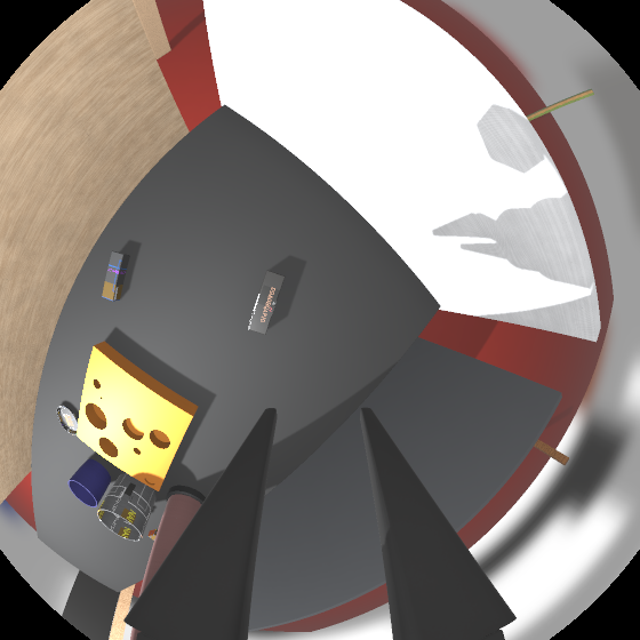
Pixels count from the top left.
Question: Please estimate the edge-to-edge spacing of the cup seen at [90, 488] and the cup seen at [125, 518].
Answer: 1.7 cm

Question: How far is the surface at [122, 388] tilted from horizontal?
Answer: 0°

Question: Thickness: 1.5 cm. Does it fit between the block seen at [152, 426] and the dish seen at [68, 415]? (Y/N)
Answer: N

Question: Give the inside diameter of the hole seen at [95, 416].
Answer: 5.3 cm

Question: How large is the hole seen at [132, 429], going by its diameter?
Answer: 4.3 cm

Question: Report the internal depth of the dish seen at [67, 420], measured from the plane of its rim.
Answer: 0.8 cm

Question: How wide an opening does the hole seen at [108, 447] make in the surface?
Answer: 4.6 cm

